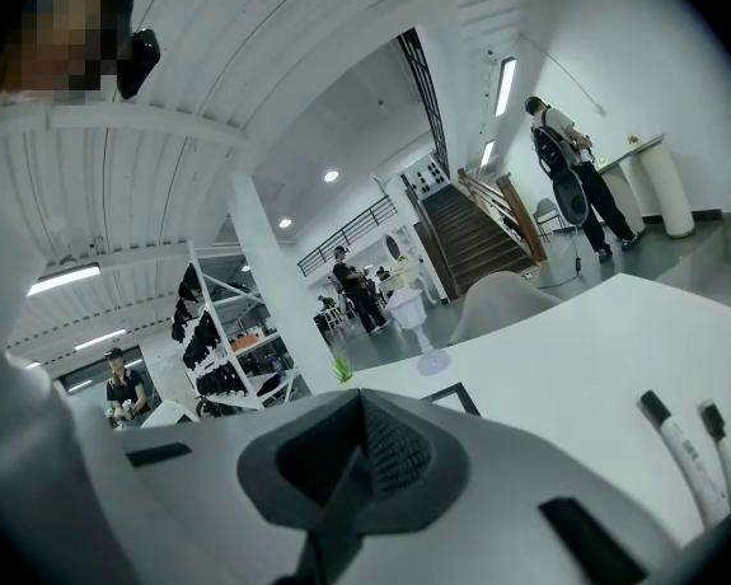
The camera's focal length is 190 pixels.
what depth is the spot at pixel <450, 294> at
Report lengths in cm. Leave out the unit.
281.8
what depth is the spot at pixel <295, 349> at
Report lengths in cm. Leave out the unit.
157.6
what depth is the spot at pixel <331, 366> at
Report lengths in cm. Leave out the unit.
168.9
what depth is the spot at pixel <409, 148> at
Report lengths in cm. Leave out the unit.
640.9
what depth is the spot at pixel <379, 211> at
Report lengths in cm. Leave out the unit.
726.7
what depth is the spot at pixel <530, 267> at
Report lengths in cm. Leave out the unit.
225.0
